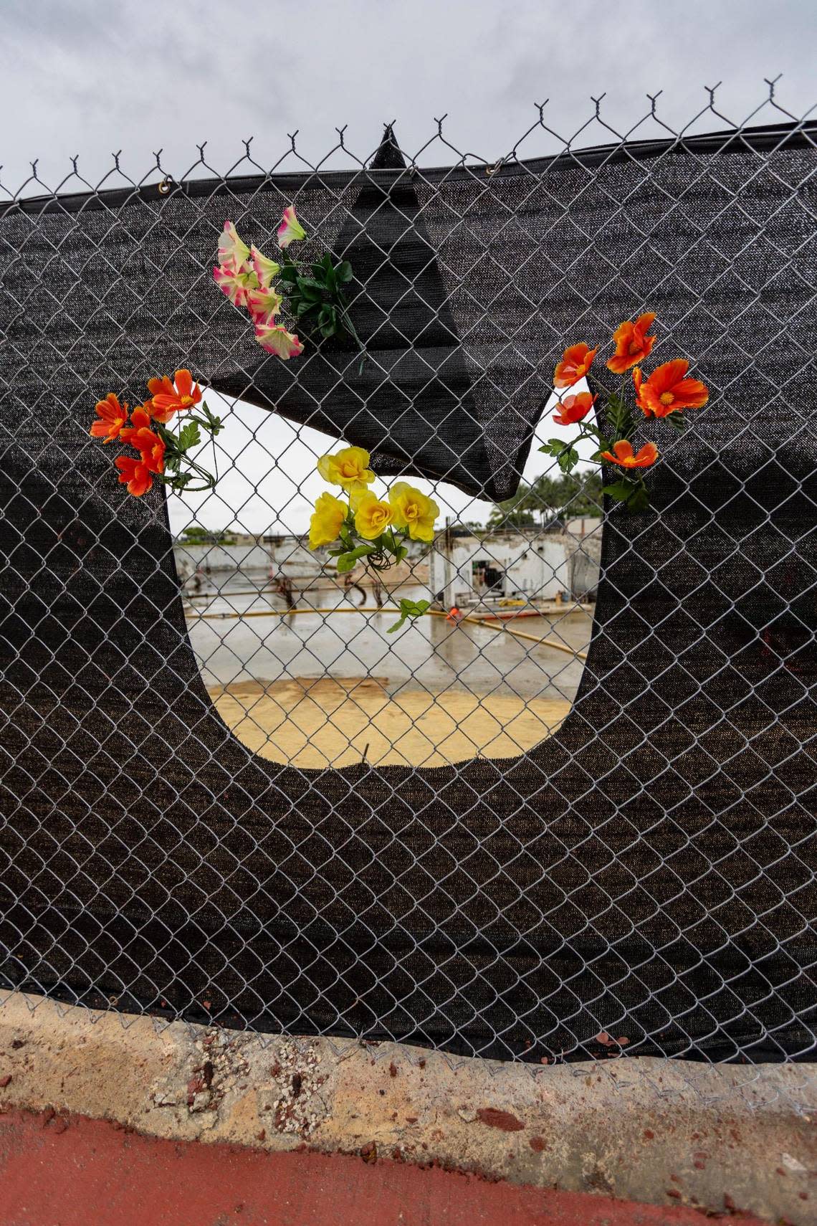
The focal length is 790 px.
Q1. Can I get the width of the artificial flower at (671, 390)?
(1) 80 mm (2) 208 mm (3) 129 mm
A1. 1

